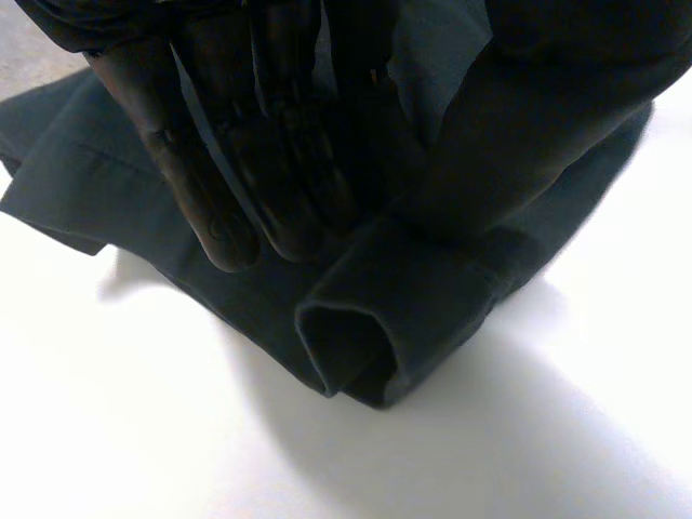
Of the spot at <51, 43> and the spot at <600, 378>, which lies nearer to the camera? The spot at <600, 378>.
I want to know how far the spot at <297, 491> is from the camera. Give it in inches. 8.3 in.
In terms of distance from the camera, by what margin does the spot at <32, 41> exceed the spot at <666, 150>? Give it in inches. 12.0 in.
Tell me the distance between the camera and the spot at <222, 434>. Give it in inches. 9.1 in.
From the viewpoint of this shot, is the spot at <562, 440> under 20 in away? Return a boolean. True
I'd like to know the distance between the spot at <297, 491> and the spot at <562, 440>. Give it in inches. 5.3 in.
